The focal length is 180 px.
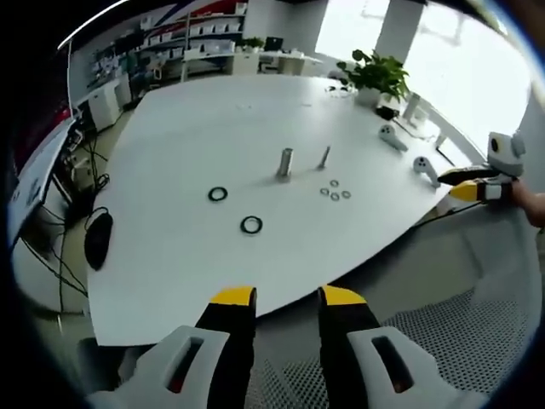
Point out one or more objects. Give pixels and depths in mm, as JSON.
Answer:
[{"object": "white table", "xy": [196, 111], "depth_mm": 495}]

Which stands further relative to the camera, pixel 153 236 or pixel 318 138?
pixel 318 138

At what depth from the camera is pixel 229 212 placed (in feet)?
0.947

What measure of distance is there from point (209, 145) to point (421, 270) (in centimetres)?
54.3

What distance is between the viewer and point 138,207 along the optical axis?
0.854 feet

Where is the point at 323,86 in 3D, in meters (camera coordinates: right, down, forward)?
(0.240, -0.749, 0.911)

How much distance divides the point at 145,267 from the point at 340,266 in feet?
1.000

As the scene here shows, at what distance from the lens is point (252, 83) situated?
2.427ft

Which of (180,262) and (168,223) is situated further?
(168,223)

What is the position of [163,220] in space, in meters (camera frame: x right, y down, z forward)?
(-0.206, 0.020, 0.258)

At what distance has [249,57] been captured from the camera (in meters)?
2.039

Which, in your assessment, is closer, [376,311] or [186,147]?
[376,311]

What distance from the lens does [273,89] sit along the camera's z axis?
2.324 ft

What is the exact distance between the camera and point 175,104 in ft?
1.743

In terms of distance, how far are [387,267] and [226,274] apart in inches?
10.54

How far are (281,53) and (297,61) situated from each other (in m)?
0.348

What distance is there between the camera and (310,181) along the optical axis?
1.176 feet

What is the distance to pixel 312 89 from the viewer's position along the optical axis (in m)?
0.816
